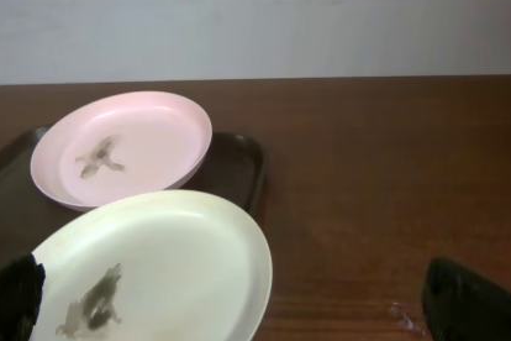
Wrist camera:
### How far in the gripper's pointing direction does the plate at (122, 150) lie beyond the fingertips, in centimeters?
32.4 centimeters

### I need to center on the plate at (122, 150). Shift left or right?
Left

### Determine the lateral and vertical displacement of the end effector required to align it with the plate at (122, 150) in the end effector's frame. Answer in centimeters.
12.1 centimeters left, then 13.6 centimeters down

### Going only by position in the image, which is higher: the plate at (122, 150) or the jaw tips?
The plate at (122, 150)

